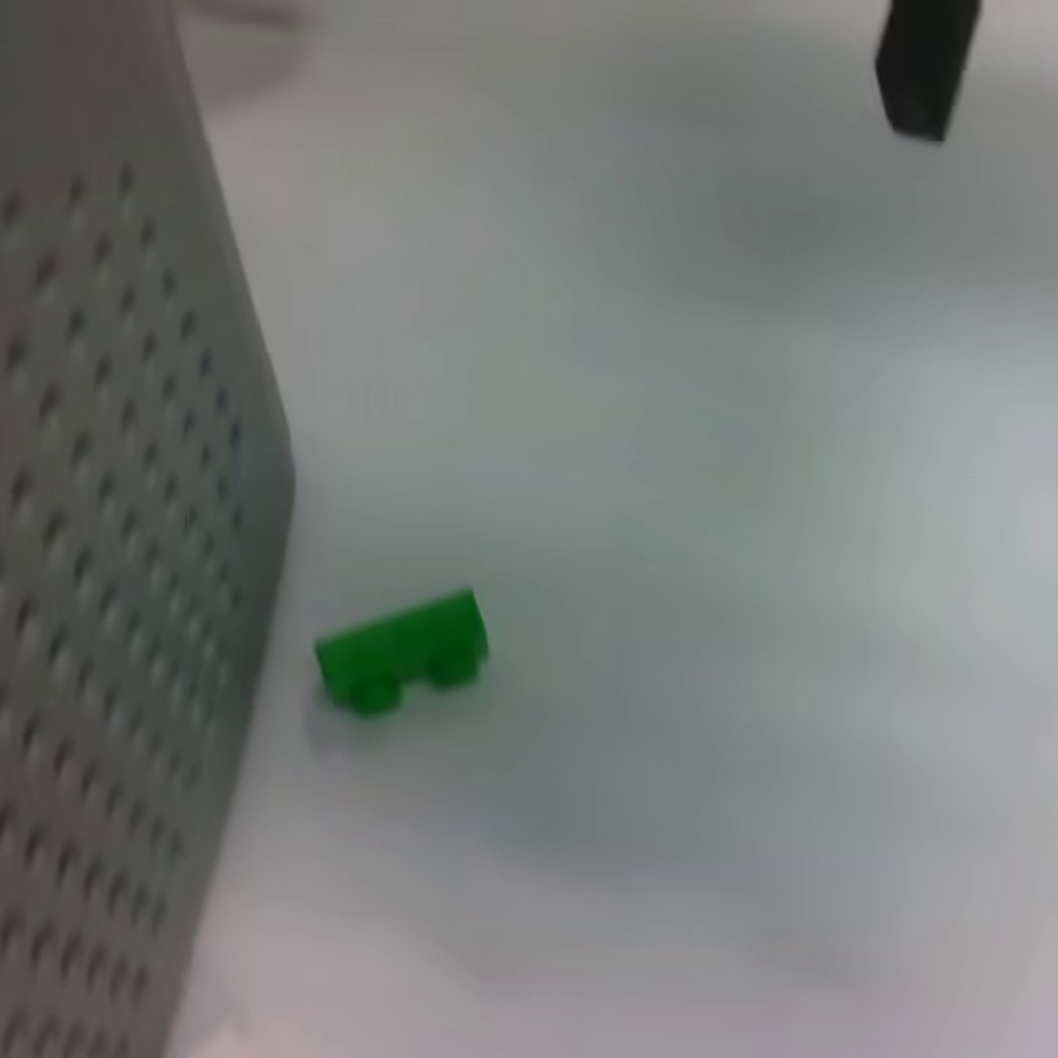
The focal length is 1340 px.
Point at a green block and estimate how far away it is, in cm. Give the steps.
Location: (404, 653)
Edge pixels: (324, 686), (486, 628)
Apparent span = √((486 - 324)² + (686 - 628)²) = 172 px
Actual span ≈ 3.2 cm
Depth = focal length · actual span / apparent span = 1340 · 3.2 / 172 = 24.9 cm
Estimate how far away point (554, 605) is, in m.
0.271
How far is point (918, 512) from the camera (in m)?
0.282
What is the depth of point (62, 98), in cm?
14.2
